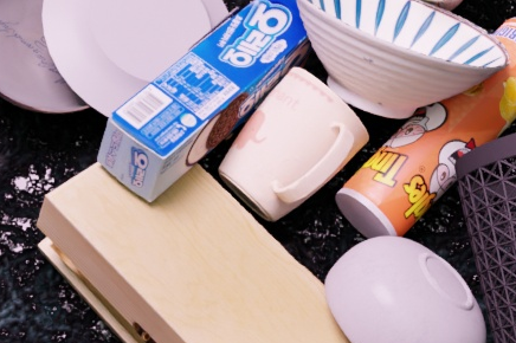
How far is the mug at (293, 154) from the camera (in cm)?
86.3
